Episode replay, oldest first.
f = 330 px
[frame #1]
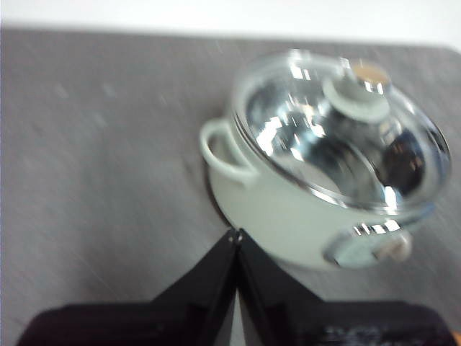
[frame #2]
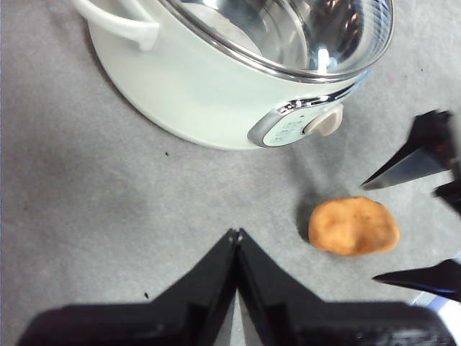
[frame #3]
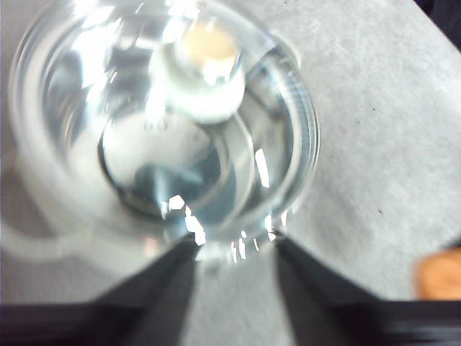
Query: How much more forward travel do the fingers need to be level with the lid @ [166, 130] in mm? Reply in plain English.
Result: 235mm.
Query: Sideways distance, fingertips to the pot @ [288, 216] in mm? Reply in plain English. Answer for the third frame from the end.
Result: Looks like 48mm right.
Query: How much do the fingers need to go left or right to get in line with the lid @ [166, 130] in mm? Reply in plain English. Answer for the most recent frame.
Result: About 74mm left.
